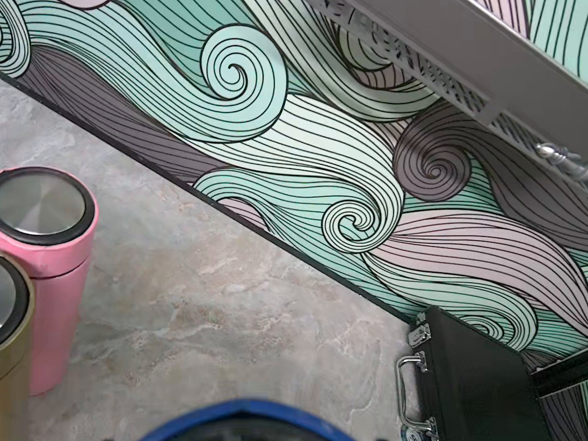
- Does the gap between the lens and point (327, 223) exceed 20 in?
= yes
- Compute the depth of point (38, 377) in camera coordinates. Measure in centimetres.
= 28.4
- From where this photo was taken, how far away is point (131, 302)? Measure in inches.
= 16.6
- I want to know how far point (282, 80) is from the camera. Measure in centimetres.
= 54.6
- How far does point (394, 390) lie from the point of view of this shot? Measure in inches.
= 22.3
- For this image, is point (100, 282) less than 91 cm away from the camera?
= yes
